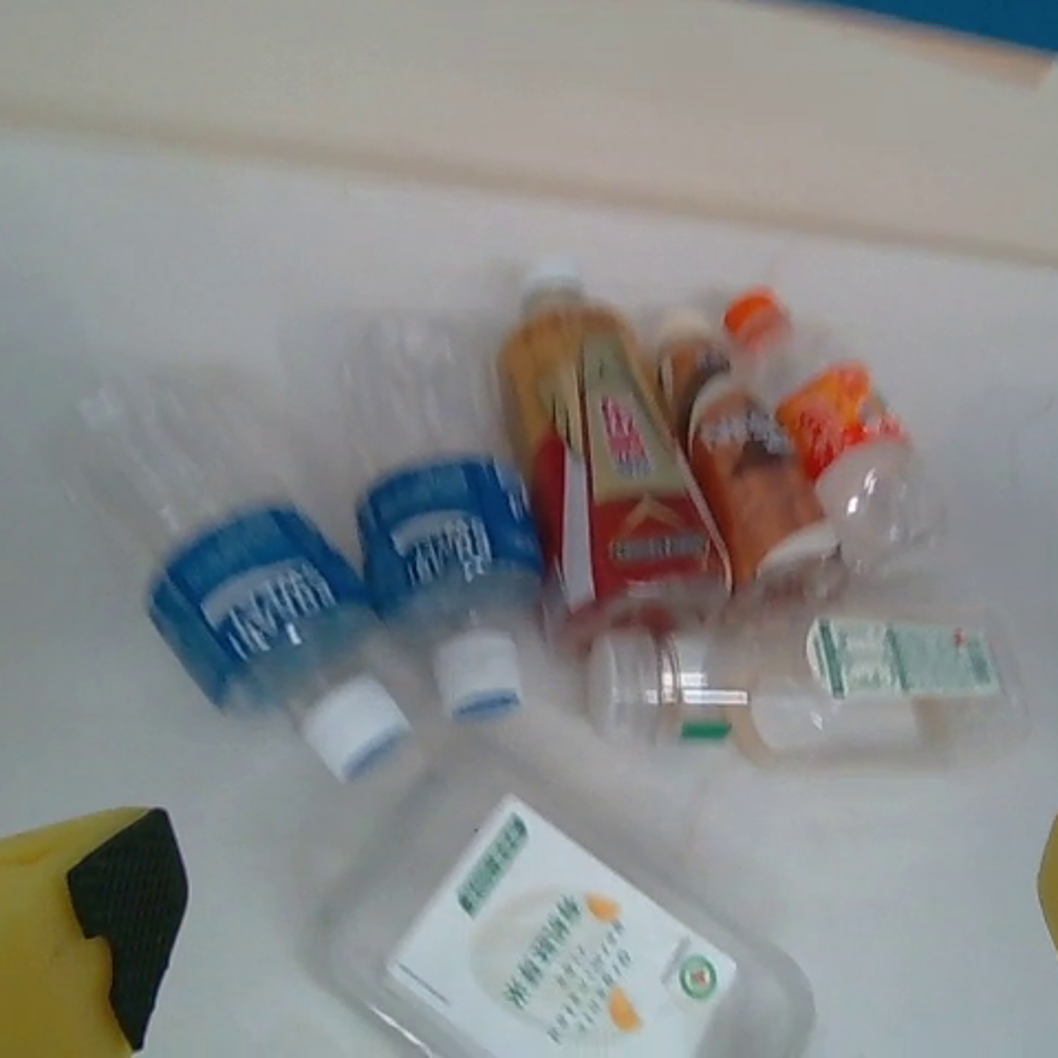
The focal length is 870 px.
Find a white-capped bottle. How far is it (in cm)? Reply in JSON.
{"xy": [256, 605], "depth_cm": 27.3}
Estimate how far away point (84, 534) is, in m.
0.335
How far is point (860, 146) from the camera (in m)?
0.489
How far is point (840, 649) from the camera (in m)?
0.316
